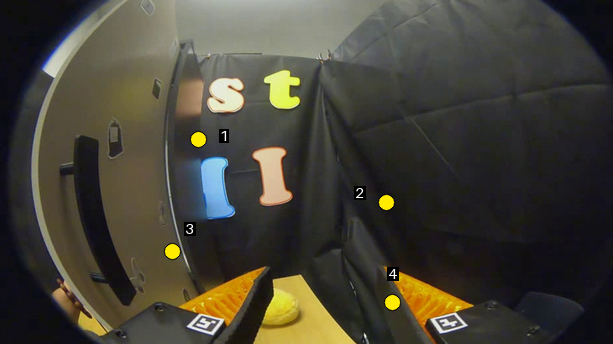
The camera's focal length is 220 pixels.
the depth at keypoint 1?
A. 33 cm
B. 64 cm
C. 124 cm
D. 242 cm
B
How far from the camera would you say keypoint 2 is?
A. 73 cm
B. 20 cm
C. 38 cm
A
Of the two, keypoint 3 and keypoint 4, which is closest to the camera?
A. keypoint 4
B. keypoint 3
A
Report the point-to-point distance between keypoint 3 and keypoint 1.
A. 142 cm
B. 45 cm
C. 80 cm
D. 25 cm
B
